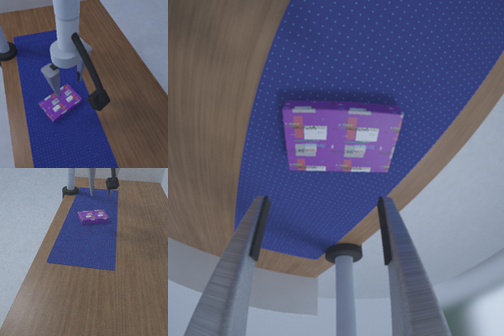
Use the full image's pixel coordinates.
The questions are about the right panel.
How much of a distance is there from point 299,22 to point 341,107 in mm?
92

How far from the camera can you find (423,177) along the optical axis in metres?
0.275

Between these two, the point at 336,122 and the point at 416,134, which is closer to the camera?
the point at 336,122

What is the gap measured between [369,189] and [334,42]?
207 mm

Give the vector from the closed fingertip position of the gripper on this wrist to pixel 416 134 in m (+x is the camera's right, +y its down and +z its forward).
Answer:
(0.107, -0.061, 0.105)

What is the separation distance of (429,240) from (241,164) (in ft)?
7.061

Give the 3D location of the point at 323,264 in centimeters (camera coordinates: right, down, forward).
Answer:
(-3.4, 27.4, 50.2)

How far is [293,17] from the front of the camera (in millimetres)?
132

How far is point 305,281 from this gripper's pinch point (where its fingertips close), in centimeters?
60.7

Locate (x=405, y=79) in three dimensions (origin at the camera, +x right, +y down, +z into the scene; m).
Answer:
(0.072, -0.091, 0.175)

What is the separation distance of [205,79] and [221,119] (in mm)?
53

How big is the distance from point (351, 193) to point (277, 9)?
10.05 inches

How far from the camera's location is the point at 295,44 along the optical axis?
0.150 meters

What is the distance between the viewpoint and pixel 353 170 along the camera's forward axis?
22.7cm

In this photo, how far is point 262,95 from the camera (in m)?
0.183

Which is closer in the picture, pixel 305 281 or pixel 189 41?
pixel 189 41

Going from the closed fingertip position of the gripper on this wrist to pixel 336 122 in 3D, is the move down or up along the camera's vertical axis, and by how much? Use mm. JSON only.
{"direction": "up", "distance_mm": 64}

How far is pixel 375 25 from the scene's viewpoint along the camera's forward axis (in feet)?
0.457

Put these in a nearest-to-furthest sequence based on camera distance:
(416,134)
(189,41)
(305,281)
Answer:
(189,41) < (416,134) < (305,281)

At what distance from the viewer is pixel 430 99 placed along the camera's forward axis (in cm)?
18.9

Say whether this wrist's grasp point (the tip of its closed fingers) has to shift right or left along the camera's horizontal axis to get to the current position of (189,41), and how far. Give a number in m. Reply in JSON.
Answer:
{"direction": "left", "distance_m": 0.146}

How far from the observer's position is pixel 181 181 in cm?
26.8

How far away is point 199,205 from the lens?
314mm

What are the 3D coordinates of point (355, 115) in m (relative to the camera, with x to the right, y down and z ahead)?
(0.018, -0.050, 0.179)

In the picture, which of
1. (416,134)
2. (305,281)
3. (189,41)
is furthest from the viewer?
(305,281)

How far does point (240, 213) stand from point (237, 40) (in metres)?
0.290
